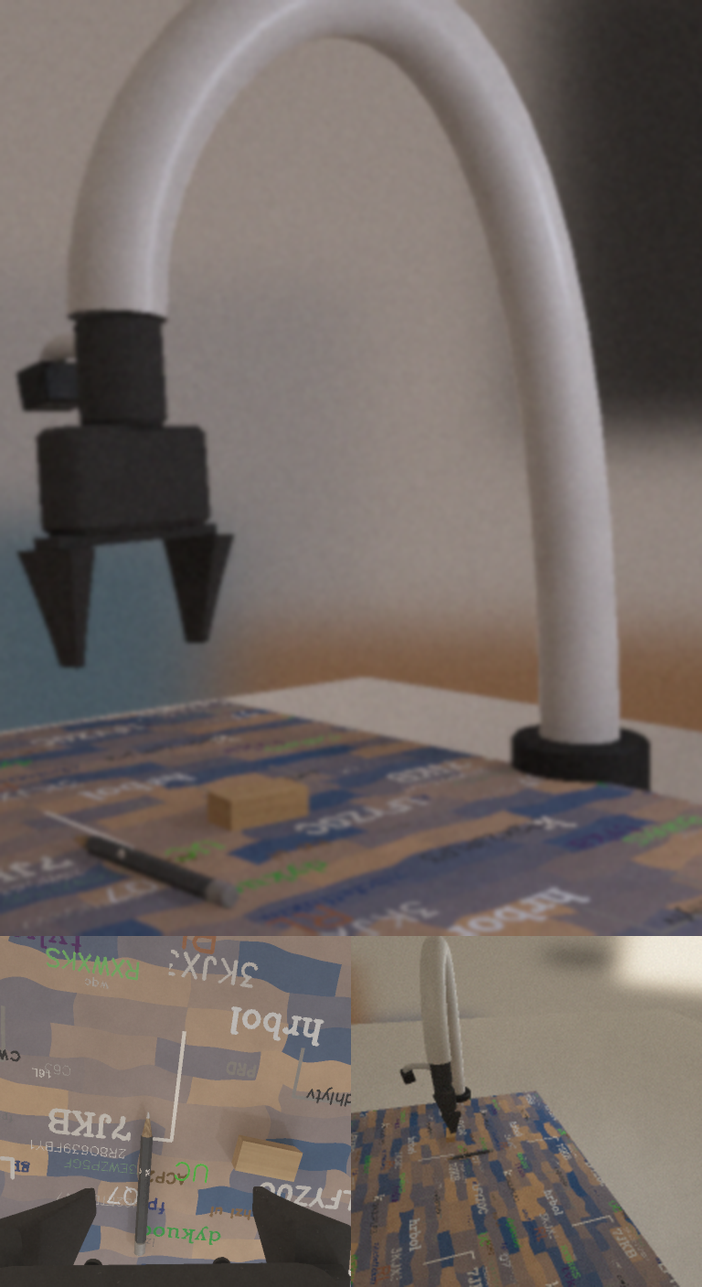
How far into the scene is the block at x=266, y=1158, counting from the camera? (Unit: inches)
8.6 inches.
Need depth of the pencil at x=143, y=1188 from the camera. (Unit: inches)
Its depth is about 9.1 inches.
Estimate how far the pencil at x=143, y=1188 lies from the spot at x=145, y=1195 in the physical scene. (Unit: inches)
Roughly 0.2 inches in a straight line.
